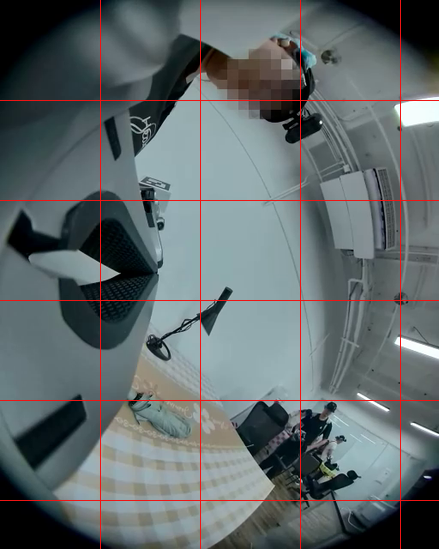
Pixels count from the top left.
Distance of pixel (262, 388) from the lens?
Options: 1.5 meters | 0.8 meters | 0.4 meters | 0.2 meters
1.5 meters
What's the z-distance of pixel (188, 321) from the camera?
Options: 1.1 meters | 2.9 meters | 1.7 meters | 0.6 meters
0.6 meters
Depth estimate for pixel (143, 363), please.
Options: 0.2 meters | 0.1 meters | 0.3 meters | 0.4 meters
0.4 meters
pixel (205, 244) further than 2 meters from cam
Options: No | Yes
No
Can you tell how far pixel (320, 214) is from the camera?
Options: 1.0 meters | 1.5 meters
1.5 meters
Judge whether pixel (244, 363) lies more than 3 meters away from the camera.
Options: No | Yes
No
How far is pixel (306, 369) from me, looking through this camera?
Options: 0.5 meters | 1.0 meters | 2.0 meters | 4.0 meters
2.0 meters
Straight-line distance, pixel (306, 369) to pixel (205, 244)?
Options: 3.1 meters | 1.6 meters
3.1 meters
